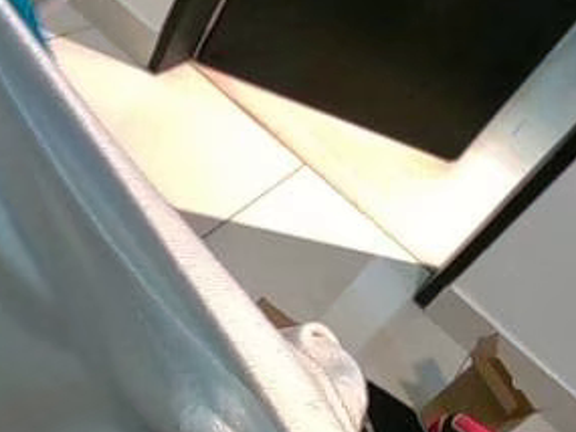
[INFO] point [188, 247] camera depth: 96 millimetres.
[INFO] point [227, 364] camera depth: 87 millimetres.
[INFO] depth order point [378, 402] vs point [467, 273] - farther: Point [467, 273].
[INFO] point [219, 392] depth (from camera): 87 millimetres.
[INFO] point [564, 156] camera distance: 1394 millimetres.
